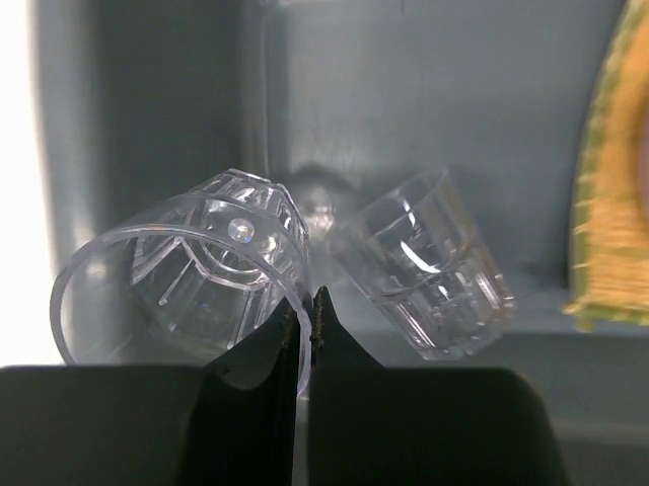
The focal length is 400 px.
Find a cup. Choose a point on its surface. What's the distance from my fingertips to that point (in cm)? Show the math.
Where the fingertips would meet: at (308, 291), depth ≈ 14.9 cm
Cup: at (413, 252), depth ≈ 28.0 cm
Forward = object depth - fingertip depth = 28.0 - 14.9 = 13.1 cm
Right of the fingertips ≈ 6.8 cm
Down from the fingertips ≈ -1.3 cm
Straight-line distance = sqrt(forward^2 + right^2 + down^2) = sqrt(13.1^2 + 6.8^2 + (-1.3)^2) = 14.8 cm
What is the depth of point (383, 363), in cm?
29.5
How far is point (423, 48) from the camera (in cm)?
26.2
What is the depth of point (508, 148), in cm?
26.2
